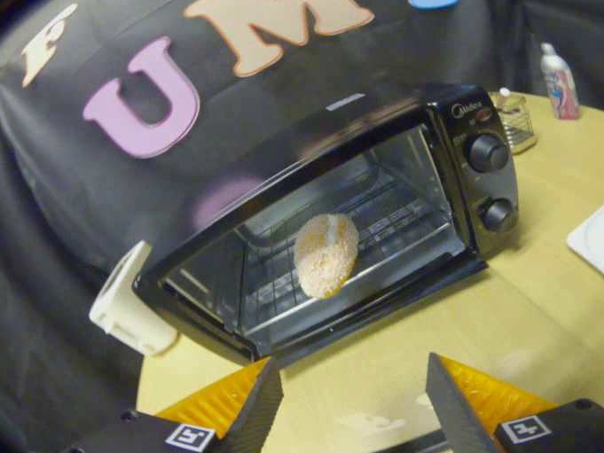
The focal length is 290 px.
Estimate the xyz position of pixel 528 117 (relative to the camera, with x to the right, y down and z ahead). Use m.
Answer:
(0.355, -0.222, 0.338)

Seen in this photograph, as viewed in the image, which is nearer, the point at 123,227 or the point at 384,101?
the point at 384,101

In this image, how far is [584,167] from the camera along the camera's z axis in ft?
0.858

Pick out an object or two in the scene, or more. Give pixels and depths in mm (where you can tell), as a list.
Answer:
- black toaster oven (348, 212)
- bottle (560, 82): 286 mm
- small wire basket (514, 120)

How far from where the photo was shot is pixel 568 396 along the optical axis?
105 millimetres

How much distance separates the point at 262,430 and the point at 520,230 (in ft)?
1.063

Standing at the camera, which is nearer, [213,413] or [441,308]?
[213,413]

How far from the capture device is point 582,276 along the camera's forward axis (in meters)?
0.172

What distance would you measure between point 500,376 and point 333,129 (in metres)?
0.264

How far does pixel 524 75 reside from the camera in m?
0.548

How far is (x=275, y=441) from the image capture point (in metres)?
0.207

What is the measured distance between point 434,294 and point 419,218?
0.311 ft

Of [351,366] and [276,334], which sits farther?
[276,334]

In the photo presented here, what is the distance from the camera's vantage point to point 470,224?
0.225 meters

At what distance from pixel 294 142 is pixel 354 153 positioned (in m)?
0.090

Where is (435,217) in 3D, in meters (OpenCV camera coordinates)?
(0.135, -0.012, 0.274)

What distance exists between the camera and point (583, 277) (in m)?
0.170

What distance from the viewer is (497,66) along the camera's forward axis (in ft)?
1.764
